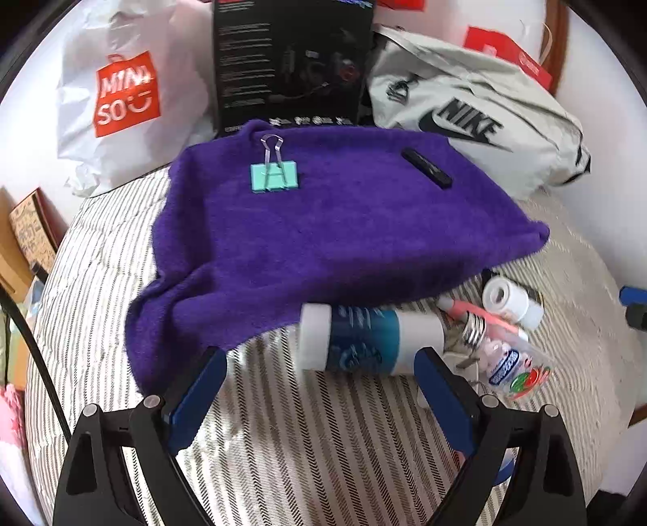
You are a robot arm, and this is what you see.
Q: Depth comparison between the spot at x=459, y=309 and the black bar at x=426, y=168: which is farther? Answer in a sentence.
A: My answer is the black bar.
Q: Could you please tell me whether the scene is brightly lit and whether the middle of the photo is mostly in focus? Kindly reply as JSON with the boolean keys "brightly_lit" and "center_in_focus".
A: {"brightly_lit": true, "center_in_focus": true}
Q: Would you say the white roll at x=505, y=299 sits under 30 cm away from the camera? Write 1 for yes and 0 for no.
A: 1
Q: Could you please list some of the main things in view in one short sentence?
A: There is a purple cloth, a teal binder clip, a blue-and-white bottle, a black box, a white Miniso bag and a Nike bag.
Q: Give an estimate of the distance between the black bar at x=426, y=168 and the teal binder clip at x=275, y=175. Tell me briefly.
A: Somewhere around 18.1 cm.
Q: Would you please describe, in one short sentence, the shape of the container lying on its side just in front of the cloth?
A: It is a cylinder.
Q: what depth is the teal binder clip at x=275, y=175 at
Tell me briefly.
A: Estimated at 21.7 cm.
